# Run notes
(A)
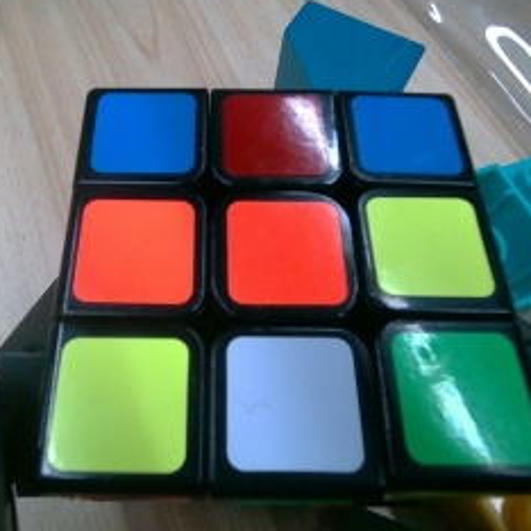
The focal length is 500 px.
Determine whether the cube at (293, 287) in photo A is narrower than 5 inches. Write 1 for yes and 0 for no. 1
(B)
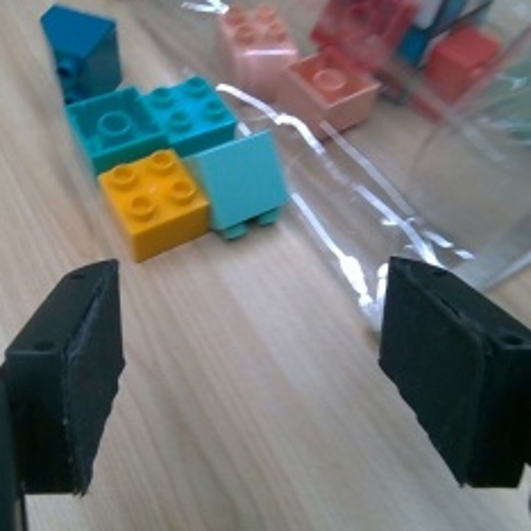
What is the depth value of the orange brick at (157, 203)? ~7.1 inches
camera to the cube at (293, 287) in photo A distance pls ~2.7 inches
